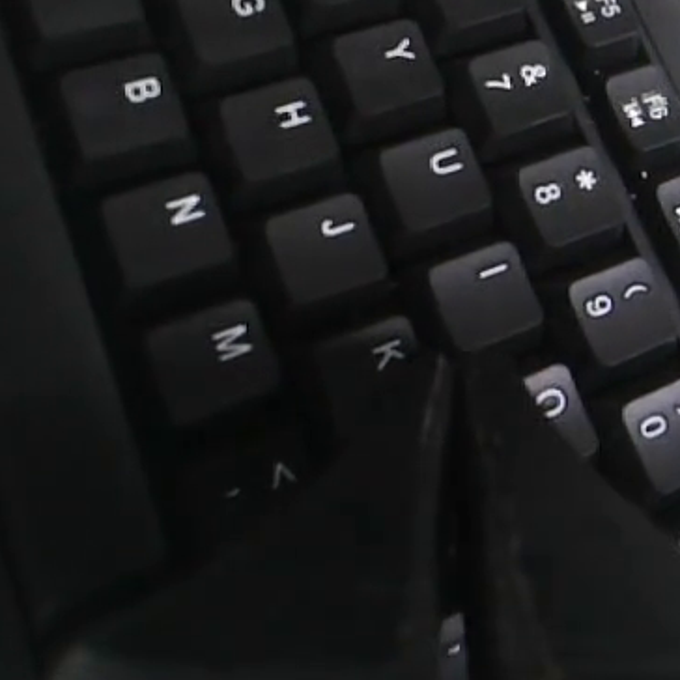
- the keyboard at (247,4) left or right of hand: Left
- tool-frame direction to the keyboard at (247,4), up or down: Up
